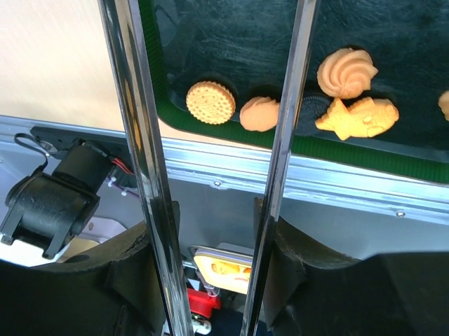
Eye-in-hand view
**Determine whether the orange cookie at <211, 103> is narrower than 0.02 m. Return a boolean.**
false

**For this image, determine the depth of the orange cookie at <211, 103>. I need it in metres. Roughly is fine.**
0.26

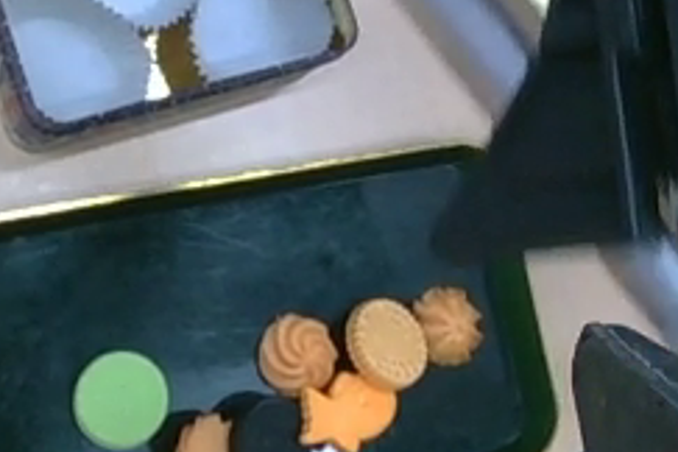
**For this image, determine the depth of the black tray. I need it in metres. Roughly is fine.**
0.54

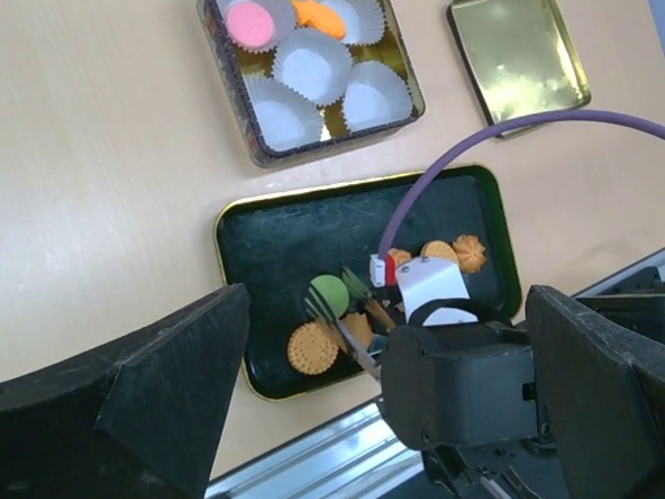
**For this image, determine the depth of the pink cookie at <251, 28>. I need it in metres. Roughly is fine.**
0.47

